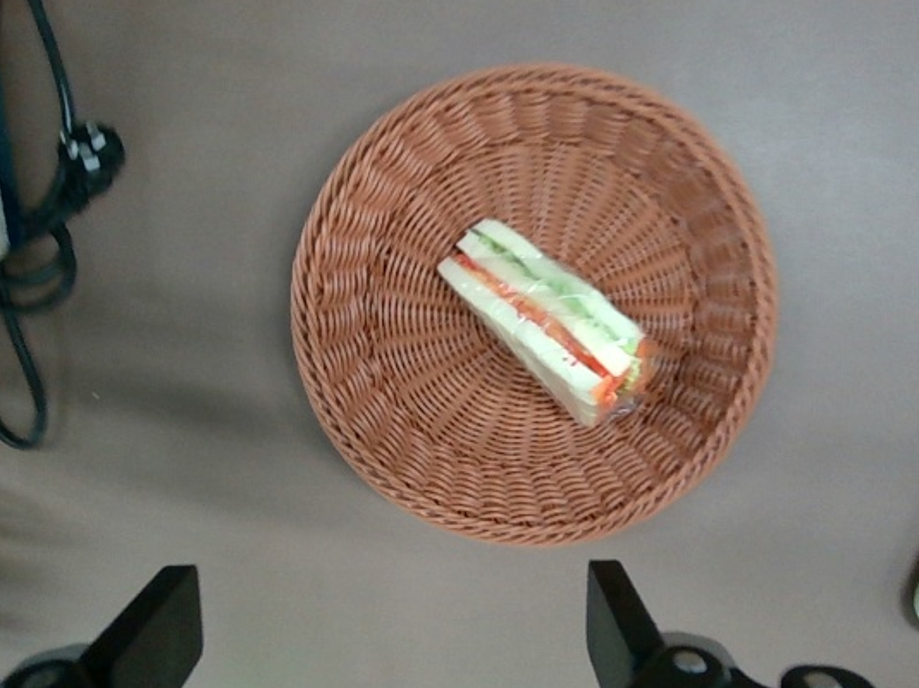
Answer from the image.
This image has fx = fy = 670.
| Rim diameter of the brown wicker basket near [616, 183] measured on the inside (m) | 0.273 |
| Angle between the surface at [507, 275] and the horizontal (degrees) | 50 |
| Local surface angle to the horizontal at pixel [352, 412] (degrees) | 65 |
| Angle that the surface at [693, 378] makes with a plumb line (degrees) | 33 |
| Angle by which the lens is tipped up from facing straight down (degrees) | 12 |
